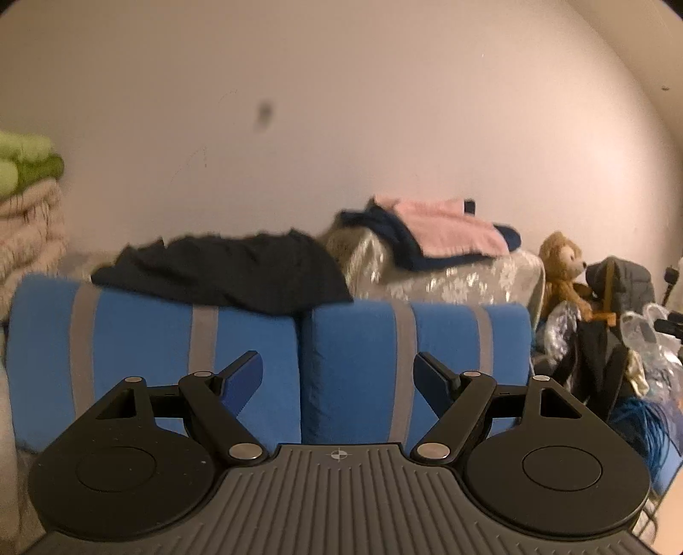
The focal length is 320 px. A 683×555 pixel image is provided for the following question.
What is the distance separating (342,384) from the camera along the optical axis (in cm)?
54.4

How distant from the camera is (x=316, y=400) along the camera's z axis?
535mm

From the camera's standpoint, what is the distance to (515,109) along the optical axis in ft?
2.856

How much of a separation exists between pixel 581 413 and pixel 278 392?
1.648 ft

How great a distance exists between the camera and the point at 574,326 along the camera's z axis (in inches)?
28.88

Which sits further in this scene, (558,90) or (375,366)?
(558,90)

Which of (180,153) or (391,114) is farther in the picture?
(391,114)

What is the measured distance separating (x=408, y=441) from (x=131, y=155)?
0.929 meters

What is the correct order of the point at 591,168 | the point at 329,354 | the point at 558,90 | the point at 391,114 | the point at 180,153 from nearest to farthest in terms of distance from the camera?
the point at 329,354 < the point at 180,153 < the point at 391,114 < the point at 558,90 < the point at 591,168

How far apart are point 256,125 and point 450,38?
69.5cm

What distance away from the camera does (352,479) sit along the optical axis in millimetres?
52

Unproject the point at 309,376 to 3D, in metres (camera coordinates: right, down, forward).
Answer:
(-0.057, 0.161, 0.542)

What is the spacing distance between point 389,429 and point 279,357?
25.9cm

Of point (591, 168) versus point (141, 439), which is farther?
point (591, 168)

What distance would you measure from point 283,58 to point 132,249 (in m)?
0.601

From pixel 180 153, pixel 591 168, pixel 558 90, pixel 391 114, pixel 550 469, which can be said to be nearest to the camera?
pixel 550 469

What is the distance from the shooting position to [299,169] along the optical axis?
75.8cm

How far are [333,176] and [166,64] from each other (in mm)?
562

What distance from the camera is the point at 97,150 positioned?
0.574 meters

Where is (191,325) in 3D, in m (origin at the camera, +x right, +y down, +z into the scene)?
(-0.237, 0.063, 0.454)

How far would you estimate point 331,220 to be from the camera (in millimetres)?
815

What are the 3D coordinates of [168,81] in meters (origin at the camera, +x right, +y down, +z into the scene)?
(-0.439, -0.518, 0.588)

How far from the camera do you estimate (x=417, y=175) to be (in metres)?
0.853
